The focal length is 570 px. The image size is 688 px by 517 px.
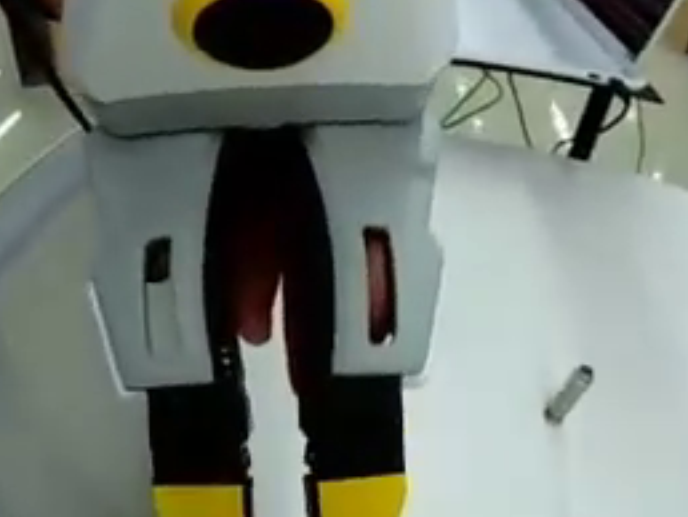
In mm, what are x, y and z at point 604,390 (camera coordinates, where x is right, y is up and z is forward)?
(209, -96, 407)

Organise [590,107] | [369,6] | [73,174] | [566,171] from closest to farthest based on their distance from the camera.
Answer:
[369,6], [73,174], [566,171], [590,107]

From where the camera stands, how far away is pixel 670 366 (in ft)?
1.433

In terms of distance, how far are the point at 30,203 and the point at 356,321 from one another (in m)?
0.225

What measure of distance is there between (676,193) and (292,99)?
71.6 centimetres

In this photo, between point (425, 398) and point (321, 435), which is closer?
point (321, 435)

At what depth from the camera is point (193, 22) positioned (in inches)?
3.21

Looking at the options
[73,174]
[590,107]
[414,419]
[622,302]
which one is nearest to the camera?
[73,174]

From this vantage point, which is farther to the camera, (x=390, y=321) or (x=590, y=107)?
(x=590, y=107)

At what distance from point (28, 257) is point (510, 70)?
451mm

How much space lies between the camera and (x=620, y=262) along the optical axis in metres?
0.528

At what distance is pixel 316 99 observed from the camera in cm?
11.3

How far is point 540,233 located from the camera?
53.9 cm

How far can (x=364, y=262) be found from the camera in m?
0.127

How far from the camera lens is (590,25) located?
58.7 cm

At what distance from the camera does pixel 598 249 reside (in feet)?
1.765

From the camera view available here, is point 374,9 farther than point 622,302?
No

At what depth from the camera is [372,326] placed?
0.415ft

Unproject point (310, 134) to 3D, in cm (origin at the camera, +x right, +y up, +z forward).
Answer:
(-0.7, 2.9, 12.8)

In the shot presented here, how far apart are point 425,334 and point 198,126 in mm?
68

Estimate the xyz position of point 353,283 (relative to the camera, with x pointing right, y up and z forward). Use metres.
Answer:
(0.002, -0.006, 0.126)

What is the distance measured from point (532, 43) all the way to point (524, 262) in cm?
24.0

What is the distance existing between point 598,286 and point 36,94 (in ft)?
8.144
